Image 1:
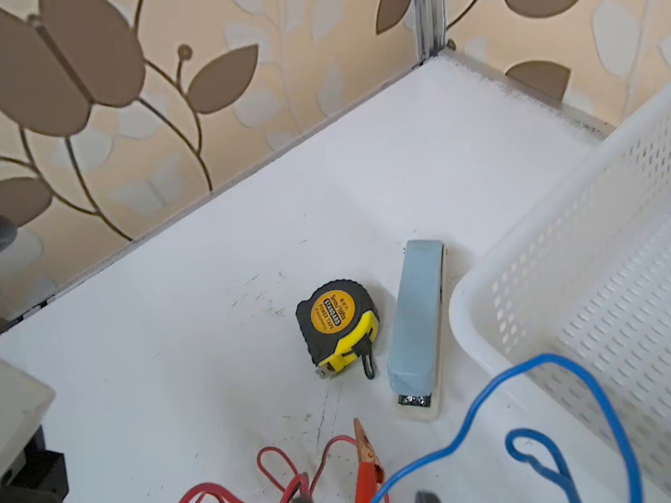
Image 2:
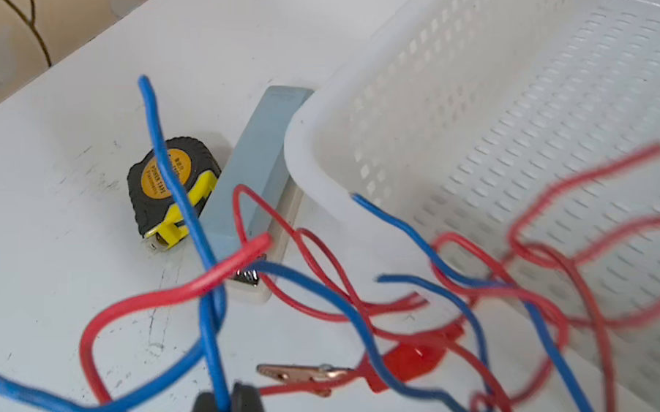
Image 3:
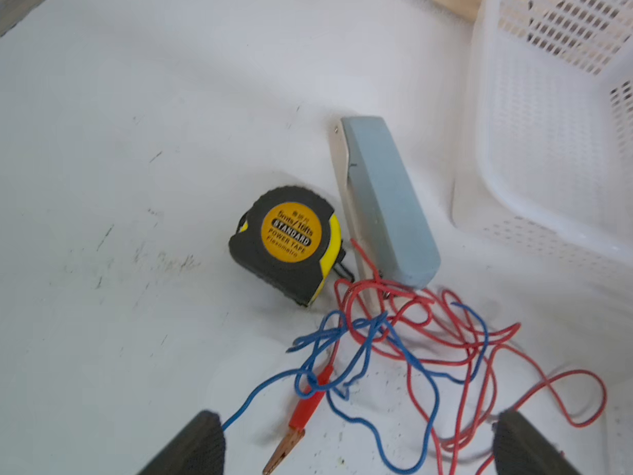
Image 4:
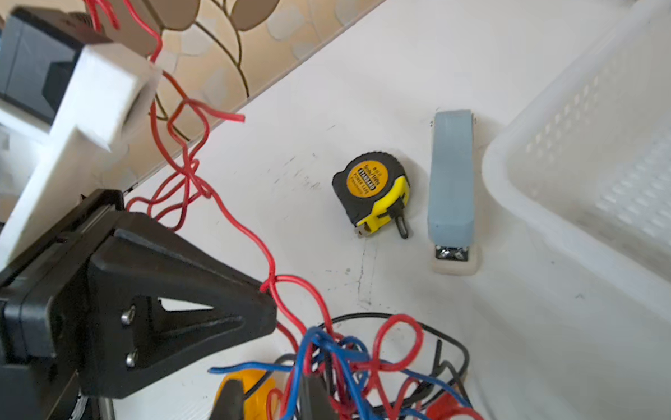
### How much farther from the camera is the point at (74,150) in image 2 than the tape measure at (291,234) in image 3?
17.7 cm

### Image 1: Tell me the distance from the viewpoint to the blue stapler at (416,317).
~33.3 cm

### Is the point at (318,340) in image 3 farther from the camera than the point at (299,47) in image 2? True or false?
False

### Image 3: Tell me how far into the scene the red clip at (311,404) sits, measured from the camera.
~22.8 cm

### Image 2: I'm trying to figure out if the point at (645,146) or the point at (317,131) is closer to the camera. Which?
The point at (317,131)

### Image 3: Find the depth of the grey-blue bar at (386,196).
~23.7 cm

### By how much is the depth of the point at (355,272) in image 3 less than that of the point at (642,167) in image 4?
8.6 cm

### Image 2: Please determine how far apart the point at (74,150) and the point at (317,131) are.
~27.6 cm

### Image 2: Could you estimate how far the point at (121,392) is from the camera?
~30.7 cm

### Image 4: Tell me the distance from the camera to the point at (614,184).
~35.9 cm

